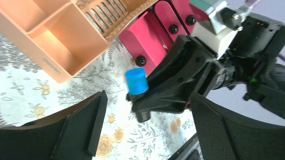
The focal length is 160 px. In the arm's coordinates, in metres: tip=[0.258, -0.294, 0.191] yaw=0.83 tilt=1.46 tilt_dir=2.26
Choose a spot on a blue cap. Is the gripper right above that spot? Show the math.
Blue cap: at (136, 80)
Where the gripper would land: (60, 120)
Gap right in the picture: about 0.018 m
Gap up in the picture: about 0.031 m
Picture right, in the arm's axes = (cos(yaw), sin(yaw)) = (cos(0.83), sin(0.83)) = (0.675, 0.738)
Picture up, in the arm's axes = (-sin(yaw), cos(yaw)) = (-0.738, 0.675)
Move = gap right * picture right + gap up * picture up = 0.018 * (0.675, 0.738) + 0.031 * (-0.738, 0.675) = (-0.011, 0.034) m
Goal = tip + move = (0.258, -0.294) + (-0.011, 0.034) = (0.247, -0.260) m
Length of the move = sqrt((-0.011)^2 + 0.034^2) = 0.036 m
Lined up (within 0.02 m)? 0.036 >= 0.02, so no
